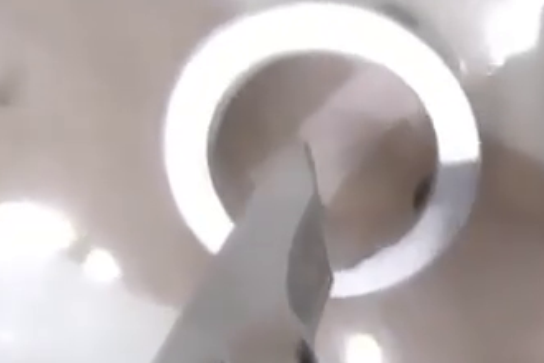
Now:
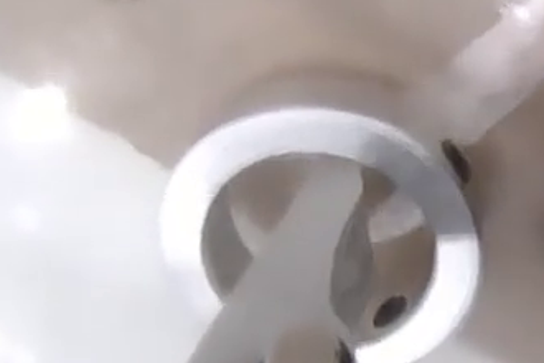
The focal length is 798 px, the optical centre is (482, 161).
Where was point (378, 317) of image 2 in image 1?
out of view
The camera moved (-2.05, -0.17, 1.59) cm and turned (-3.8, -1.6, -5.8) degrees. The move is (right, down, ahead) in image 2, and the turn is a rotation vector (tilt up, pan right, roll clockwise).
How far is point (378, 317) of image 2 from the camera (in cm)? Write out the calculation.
In image 1: out of view, so can't triangulate
Depth ~ 13.5 cm
